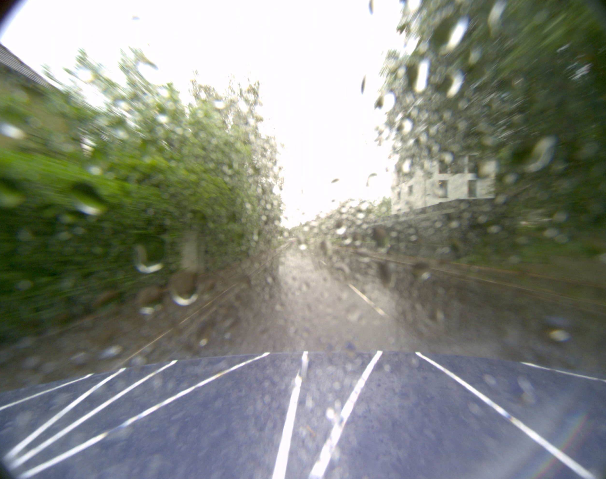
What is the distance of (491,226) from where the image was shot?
10224mm

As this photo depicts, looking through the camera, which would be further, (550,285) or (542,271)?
(542,271)

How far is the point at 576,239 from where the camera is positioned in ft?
22.1

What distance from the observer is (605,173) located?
677 cm

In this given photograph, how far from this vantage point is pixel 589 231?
245 inches

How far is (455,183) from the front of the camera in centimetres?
2724

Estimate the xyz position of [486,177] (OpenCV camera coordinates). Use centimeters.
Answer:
(2318, -782, 2732)

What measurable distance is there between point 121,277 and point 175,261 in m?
2.05

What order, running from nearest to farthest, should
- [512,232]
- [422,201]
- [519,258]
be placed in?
[519,258]
[512,232]
[422,201]

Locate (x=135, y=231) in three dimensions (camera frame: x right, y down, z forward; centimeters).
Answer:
(-386, -19, 510)

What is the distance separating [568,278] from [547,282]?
17.0 inches

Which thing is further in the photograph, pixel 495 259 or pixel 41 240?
pixel 495 259

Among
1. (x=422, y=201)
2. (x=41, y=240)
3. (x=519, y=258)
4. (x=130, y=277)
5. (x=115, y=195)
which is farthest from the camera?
(x=422, y=201)

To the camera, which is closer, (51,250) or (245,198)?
(51,250)

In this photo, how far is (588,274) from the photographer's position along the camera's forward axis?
549 cm

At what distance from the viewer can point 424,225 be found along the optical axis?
13313 millimetres

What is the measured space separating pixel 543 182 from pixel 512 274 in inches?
142

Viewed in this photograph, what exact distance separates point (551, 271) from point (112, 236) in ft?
37.0

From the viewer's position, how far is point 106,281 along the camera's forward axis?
4.62 metres

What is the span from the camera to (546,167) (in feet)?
26.4

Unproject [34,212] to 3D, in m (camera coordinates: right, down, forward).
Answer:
(-3.85, -0.39, 3.20)

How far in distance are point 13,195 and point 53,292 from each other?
1.54m

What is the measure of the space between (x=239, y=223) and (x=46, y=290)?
11.2m
